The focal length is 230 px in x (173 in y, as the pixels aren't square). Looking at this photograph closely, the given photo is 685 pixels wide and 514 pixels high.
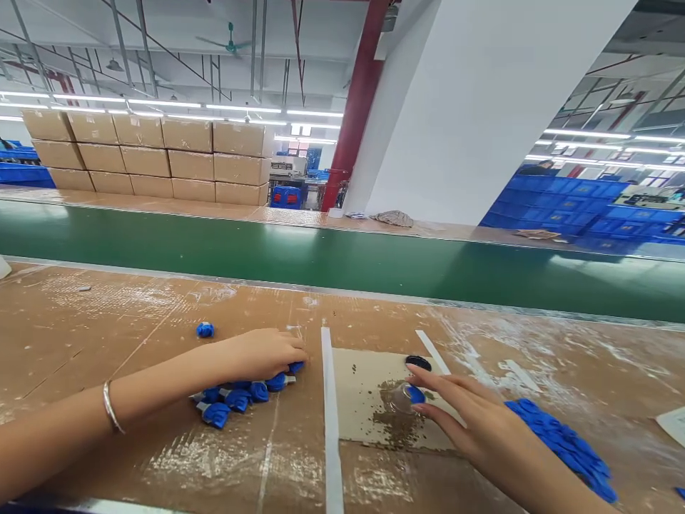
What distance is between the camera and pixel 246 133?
48.85 inches

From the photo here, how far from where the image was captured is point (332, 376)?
32.6 centimetres

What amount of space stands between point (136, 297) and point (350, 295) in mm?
464

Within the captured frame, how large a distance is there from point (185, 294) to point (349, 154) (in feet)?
6.261

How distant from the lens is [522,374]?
44.0 cm

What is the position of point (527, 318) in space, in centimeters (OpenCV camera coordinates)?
(38.9, 18.1, 62.2)

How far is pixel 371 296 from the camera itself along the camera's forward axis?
0.565 meters

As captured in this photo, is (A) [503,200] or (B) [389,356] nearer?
(B) [389,356]

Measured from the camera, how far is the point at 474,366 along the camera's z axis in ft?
1.394

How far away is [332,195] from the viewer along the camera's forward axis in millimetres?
2054

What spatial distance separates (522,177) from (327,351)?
7.787 feet

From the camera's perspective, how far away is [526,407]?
0.368m

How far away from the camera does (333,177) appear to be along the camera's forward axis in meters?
1.960

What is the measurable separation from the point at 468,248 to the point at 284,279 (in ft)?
4.415

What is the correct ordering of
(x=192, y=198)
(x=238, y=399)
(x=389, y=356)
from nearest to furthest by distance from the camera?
(x=238, y=399) → (x=389, y=356) → (x=192, y=198)

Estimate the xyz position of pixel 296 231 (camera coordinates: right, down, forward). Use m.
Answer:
(-0.392, -0.280, 1.892)

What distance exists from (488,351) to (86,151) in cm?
236.6

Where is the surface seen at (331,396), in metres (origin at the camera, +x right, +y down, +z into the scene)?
(-0.016, 0.238, 0.295)

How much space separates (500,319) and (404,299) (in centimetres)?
19.2

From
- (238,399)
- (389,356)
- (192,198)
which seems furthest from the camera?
(192,198)

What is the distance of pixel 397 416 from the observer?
0.299m
